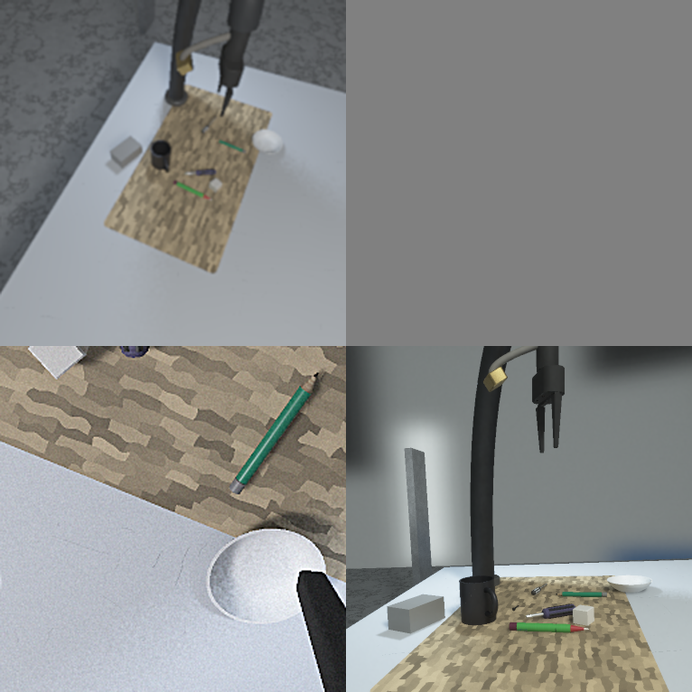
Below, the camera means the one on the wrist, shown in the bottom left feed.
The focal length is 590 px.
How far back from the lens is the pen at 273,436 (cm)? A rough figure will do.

Approximately 46 cm.

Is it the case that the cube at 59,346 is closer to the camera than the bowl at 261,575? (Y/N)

Y

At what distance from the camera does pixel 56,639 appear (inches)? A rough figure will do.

Around 23 in.

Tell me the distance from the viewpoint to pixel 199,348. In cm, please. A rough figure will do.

Roughly 44 cm from the viewpoint.

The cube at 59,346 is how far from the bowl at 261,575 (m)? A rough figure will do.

Approximately 0.27 m.

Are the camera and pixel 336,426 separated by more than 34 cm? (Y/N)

Y

